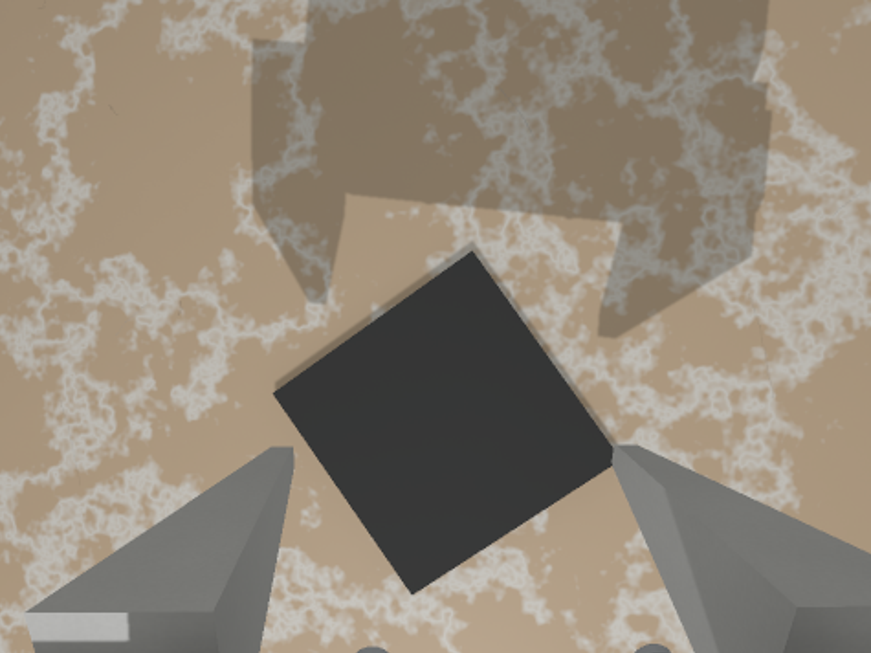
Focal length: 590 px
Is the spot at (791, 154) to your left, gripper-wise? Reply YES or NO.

NO

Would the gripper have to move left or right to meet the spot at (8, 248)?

left

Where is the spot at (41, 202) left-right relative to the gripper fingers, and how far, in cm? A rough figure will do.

left: 12 cm

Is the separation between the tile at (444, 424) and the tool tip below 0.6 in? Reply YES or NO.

NO

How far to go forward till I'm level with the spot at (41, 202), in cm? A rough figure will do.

7 cm

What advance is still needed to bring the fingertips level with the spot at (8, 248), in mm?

64 mm

